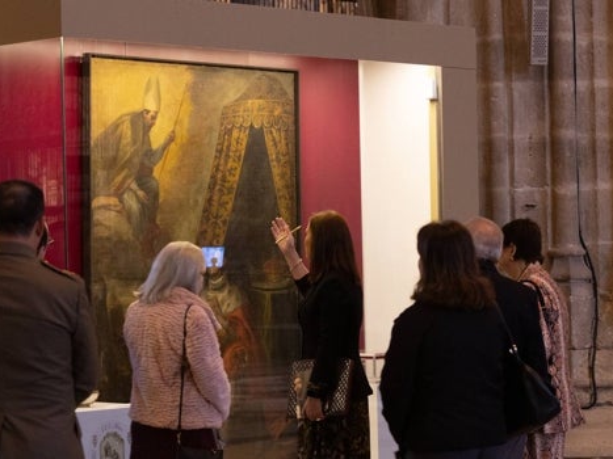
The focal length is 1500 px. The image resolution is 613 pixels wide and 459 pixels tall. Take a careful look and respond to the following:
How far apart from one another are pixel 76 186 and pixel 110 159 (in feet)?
0.71

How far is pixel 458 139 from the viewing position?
7556mm

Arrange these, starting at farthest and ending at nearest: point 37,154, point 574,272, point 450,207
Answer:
point 574,272, point 450,207, point 37,154

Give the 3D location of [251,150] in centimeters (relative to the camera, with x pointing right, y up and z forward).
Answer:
(-25, 36, 687)

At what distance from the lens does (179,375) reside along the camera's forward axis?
513cm

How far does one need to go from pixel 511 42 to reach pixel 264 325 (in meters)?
4.04

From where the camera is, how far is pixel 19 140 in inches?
246

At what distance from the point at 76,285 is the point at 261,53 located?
2929mm

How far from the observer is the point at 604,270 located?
32.9 ft

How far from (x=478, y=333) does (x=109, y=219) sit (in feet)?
7.21

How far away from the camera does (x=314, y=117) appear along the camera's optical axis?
7034 mm

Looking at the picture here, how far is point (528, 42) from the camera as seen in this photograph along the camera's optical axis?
10017mm

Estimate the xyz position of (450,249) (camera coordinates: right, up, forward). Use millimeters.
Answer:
(441, -62, 4588)

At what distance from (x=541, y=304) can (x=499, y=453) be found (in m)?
1.62

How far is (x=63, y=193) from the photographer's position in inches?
240

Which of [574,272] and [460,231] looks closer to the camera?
[460,231]

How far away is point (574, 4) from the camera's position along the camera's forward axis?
10.1m

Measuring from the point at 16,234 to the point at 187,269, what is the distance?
3.89 ft

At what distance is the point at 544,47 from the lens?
9988 mm

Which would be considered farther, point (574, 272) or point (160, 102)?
point (574, 272)

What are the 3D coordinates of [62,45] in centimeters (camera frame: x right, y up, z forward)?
(-100, 76, 611)

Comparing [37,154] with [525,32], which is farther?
[525,32]

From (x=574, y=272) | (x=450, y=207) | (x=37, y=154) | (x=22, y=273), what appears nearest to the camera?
(x=22, y=273)
